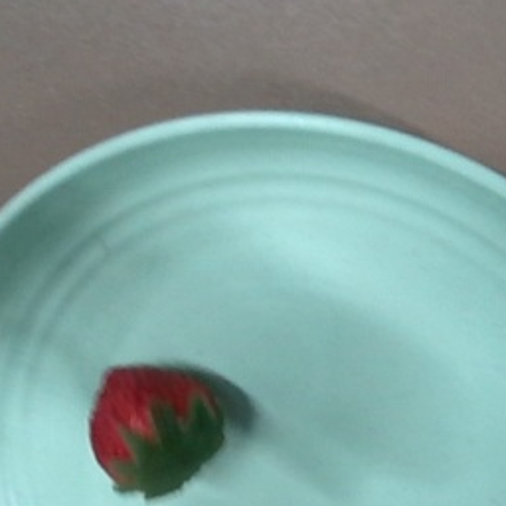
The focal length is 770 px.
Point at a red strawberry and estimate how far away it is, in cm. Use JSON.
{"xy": [159, 414], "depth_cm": 17.5}
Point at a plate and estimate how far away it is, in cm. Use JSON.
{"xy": [483, 418], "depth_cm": 17.9}
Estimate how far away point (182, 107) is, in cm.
18.4
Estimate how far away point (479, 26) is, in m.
0.159
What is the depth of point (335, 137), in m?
0.151
